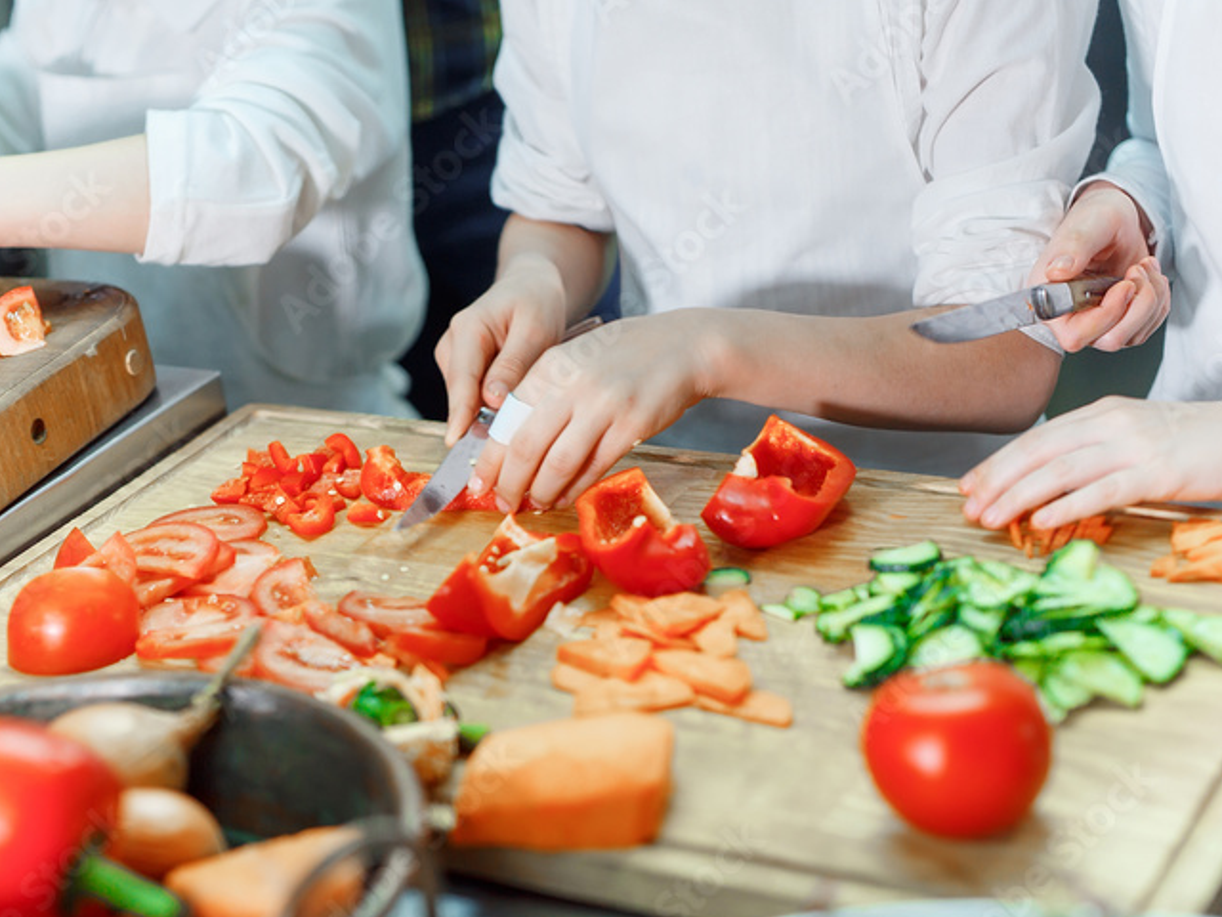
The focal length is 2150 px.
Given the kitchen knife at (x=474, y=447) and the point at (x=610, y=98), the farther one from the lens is the point at (x=610, y=98).
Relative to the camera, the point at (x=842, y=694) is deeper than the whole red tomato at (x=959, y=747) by 5 in.
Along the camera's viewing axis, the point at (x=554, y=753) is 31 in out.
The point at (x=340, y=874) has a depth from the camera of 26 in.
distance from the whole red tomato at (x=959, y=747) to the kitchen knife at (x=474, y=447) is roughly 14 in
